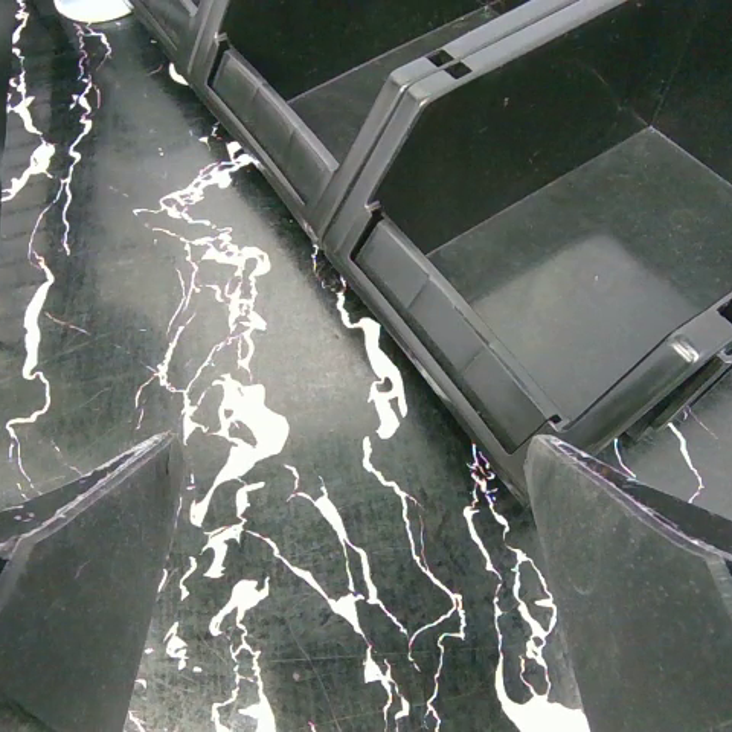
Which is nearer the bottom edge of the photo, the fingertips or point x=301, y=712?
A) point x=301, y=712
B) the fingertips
A
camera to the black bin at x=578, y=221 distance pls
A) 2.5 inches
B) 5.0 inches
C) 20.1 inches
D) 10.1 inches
D
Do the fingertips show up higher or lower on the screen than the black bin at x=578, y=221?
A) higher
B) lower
B
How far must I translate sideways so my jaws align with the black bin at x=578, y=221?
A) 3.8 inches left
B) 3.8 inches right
B
